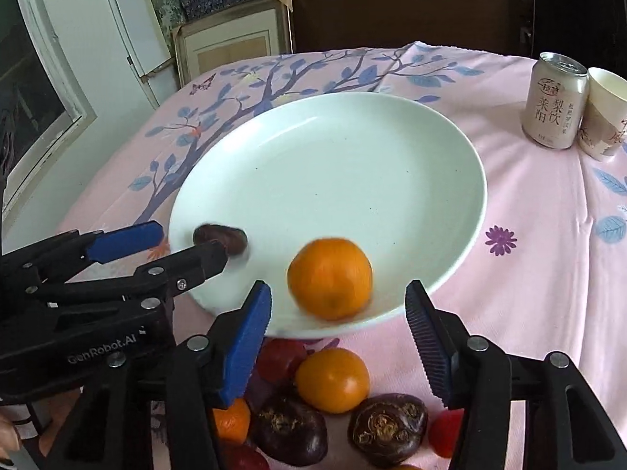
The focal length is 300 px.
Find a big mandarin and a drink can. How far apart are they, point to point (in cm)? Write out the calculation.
Big mandarin: at (331, 273), depth ≈ 14.9 cm
Drink can: at (550, 120), depth ≈ 22.4 cm
Difference across the image ≈ 24.4 cm
Depth difference = 22.4 - 14.9 = 7.5 cm
Distance = √(difference across the image² + depth difference²) = √(24.4² + 7.5²) = 25.5 cm
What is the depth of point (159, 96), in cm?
117.9
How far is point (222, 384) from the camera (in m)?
0.063
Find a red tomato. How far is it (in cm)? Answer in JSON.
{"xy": [445, 430], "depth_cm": 10.9}
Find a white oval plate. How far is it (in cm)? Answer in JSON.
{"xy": [375, 170], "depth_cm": 25.7}
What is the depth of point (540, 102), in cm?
22.3
